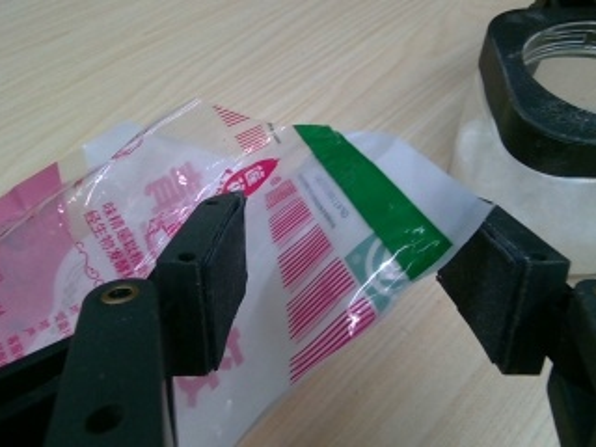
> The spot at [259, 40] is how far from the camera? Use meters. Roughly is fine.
0.30 meters.
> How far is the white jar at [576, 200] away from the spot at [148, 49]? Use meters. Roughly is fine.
0.30 meters.
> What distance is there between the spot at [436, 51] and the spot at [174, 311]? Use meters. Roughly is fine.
0.27 meters.
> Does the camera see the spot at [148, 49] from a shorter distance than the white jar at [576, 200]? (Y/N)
N.
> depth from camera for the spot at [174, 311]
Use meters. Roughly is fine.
0.08 meters.
